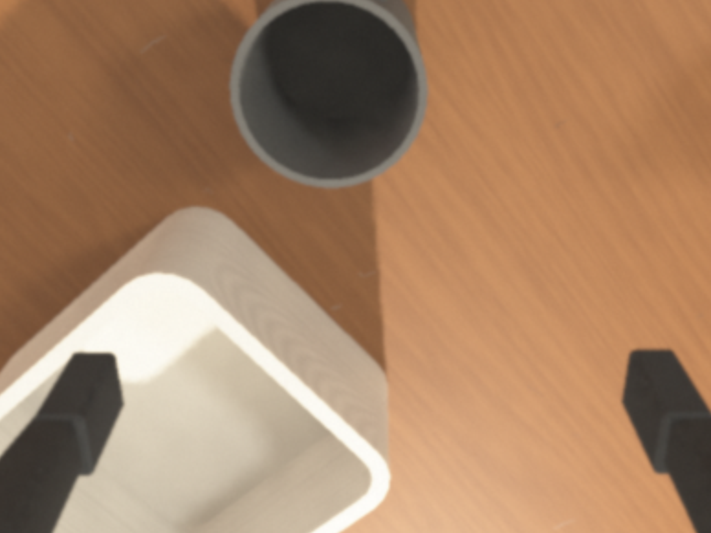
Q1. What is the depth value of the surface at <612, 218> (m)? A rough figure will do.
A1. 0.41 m

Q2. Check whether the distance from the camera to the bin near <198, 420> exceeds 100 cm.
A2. nope

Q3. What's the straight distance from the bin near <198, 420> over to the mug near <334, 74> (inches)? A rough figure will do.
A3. 8 in

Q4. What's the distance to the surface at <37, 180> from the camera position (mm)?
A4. 411 mm

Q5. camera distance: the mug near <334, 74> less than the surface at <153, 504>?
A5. yep

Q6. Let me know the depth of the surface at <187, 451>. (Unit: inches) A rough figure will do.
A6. 19 in

